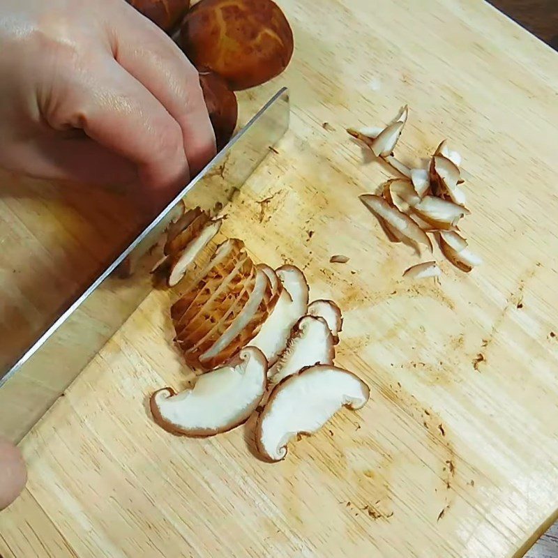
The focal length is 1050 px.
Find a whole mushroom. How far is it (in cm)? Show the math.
Pixel: (220, 106)
Opposite edges: (210, 71), (228, 140)
Span in the image = sqrt((228 - 210)^2 + (140 - 71)^2) = 71 px
True span: about 3.2 cm
Depth = focal length * true span / span in the image = 1050 * 3.2 / 71 = 47.3 cm
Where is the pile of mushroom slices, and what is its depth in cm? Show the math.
Pixel: (250, 347)
Opposite edges: (179, 220), (300, 433)
Span in the image = sqrt((300 - 179)^2 + (433 - 220)^2) = 245 px
True span: about 10.3 cm
Depth = focal length * true span / span in the image = 1050 * 10.3 / 245 = 44.1 cm
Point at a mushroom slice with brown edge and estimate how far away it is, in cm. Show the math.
Pixel: (214, 398)
Opposite edges: (160, 425), (266, 370)
Span in the image = sqrt((266 - 160)^2 + (425 - 370)^2) = 119 px
True span: about 4.9 cm
Depth = focal length * true span / span in the image = 1050 * 4.9 / 119 = 43.2 cm
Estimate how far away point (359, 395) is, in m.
0.438
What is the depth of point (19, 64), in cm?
41.5
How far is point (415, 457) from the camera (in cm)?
43.4
